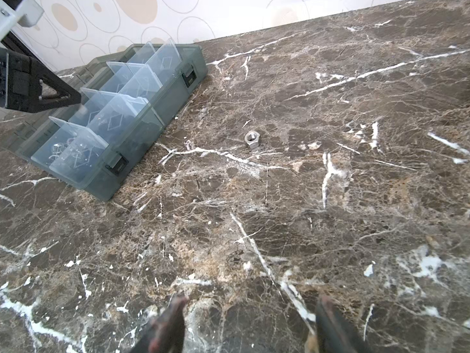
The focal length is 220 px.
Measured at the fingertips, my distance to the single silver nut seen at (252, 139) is 10 in.
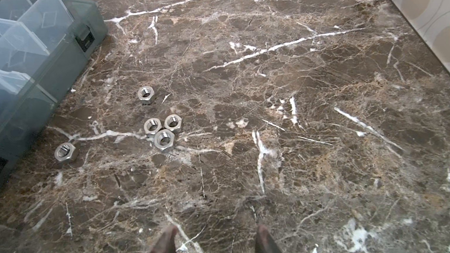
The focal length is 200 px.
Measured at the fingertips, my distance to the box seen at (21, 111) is 10 in.
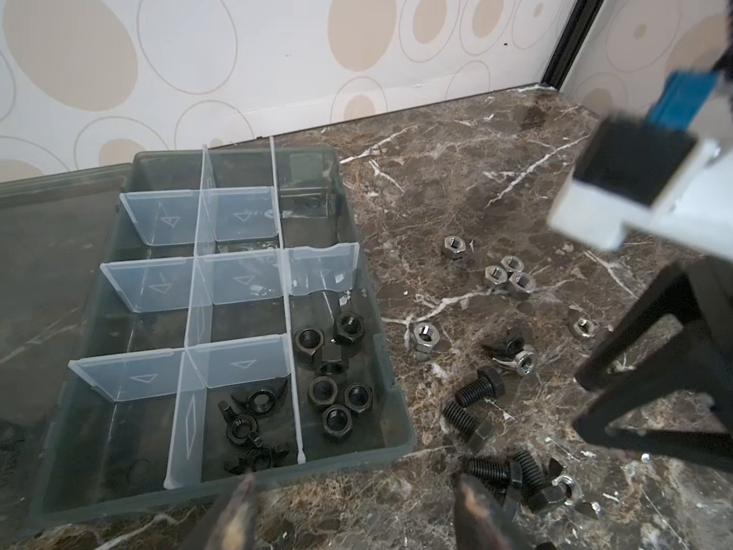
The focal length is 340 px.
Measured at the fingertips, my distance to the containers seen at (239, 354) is 6 in.
